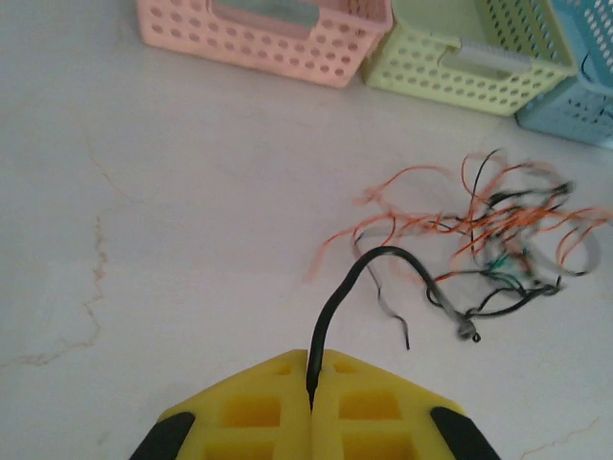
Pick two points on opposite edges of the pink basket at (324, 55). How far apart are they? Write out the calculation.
Actual size ≈ 19.7 cm
Edges: (147, 43), (377, 43)
Size in pixels = 377 − 147 = 230 px
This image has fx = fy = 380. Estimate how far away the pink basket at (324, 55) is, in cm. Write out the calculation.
Depth = focal length × actual size ÷ size in pixels = 380 × 19.7 ÷ 230 = 32.5 cm
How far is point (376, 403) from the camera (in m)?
0.073
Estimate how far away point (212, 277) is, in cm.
26.3
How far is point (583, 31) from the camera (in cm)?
58.2
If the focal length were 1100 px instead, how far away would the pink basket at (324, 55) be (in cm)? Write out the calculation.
Depth = focal length × actual size ÷ size in pixels = 1100 × 19.7 ÷ 230 = 94.2 cm
